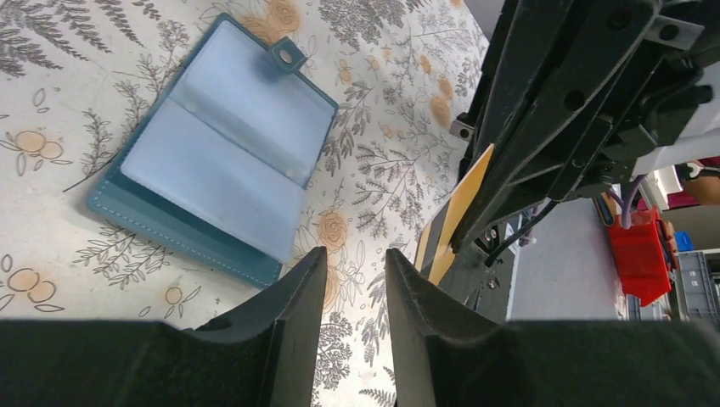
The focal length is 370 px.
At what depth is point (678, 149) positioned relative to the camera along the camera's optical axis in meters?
0.303

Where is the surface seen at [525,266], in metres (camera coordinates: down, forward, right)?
(0.075, 0.461, 0.207)

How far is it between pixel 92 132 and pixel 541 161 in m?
0.223

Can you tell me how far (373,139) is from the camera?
0.320 metres

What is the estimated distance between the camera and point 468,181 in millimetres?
147

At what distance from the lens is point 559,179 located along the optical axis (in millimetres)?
195

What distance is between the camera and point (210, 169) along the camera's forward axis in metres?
0.194

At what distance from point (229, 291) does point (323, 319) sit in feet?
0.224

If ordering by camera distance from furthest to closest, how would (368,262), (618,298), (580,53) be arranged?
(618,298) > (368,262) > (580,53)

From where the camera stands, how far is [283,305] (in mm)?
85

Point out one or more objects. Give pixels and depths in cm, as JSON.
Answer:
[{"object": "light-blue card holder", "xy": [216, 149], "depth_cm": 20.3}]

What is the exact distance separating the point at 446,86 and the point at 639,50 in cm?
28.0

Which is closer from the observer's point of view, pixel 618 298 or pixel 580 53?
pixel 580 53

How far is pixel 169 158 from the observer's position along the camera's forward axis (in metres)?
0.177

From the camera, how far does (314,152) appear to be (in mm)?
255

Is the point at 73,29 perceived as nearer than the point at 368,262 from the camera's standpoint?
Yes

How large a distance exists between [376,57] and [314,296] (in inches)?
11.67

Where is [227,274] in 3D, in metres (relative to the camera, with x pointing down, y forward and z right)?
(0.036, 0.197, -0.072)
